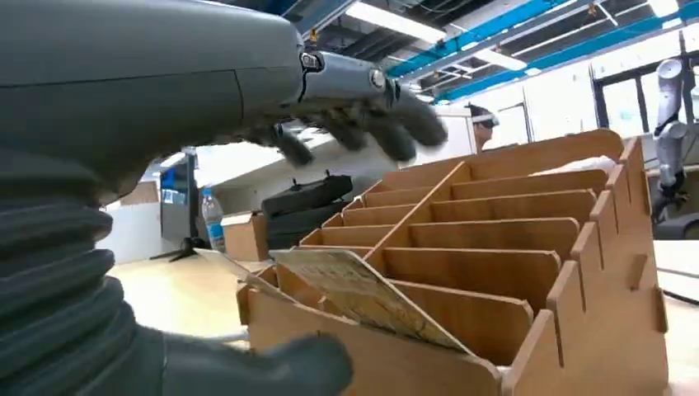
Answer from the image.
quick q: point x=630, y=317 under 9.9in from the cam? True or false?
True

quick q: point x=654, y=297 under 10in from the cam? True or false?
True

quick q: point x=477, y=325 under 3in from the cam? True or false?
False

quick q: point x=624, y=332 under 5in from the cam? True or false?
False

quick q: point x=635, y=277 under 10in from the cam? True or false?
True

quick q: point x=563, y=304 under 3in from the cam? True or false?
False

